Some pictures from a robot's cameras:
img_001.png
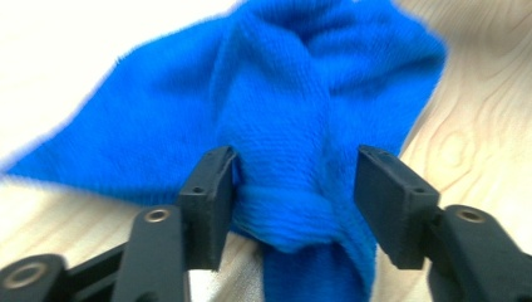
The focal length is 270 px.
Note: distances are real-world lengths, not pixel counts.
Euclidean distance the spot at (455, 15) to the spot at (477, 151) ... 13.9 centimeters
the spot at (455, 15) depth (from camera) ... 21.9 centimeters
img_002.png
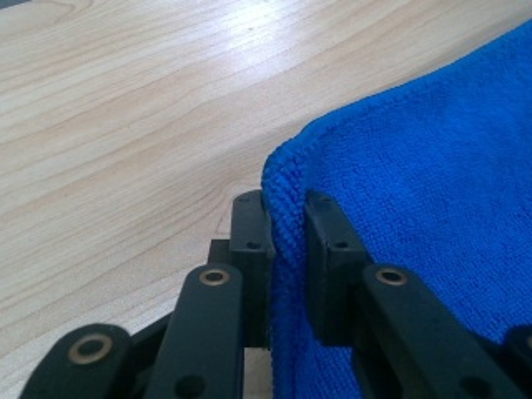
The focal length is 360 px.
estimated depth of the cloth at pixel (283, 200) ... 9.9 centimeters
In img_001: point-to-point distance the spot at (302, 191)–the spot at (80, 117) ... 10.0 centimeters
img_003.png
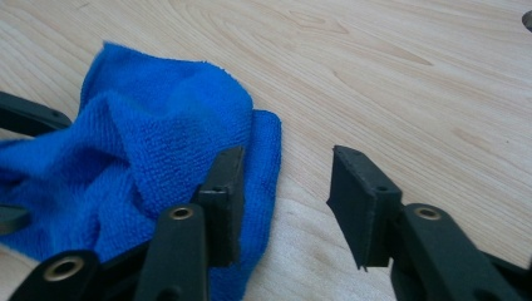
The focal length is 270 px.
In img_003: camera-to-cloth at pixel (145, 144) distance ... 11.3 centimeters
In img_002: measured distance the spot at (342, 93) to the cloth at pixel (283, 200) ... 11.2 centimeters
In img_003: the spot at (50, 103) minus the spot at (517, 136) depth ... 4.0 centimeters
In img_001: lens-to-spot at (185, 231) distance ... 6.7 centimeters
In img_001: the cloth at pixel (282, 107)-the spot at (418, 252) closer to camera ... The spot at (418, 252)
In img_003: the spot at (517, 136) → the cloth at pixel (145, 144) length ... 21.4 centimeters
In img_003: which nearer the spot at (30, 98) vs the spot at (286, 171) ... The spot at (286, 171)
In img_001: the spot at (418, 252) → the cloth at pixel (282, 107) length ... 5.9 centimeters
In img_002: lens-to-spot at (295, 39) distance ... 20.8 centimeters
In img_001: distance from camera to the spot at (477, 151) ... 14.4 centimeters
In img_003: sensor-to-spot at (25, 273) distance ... 13.5 centimeters
